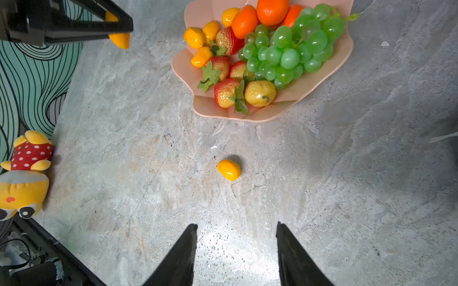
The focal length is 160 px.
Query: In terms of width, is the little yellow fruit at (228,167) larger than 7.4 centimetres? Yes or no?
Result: No.
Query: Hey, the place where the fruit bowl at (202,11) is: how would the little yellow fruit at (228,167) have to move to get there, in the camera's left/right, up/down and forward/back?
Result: Left 4.5 centimetres, then up 24.3 centimetres, then forward 3.7 centimetres.
